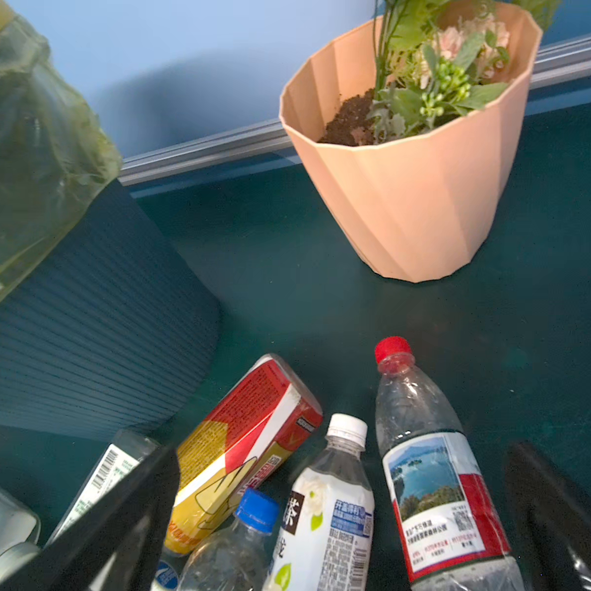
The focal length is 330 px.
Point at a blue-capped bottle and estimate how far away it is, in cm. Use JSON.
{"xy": [244, 537], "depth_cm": 23.7}
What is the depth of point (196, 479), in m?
0.248
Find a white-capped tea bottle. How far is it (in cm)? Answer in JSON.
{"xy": [330, 506], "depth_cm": 21.2}
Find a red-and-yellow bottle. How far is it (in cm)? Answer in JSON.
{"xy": [249, 435], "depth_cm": 25.4}
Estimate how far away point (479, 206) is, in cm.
26.5
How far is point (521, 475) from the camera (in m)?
0.087
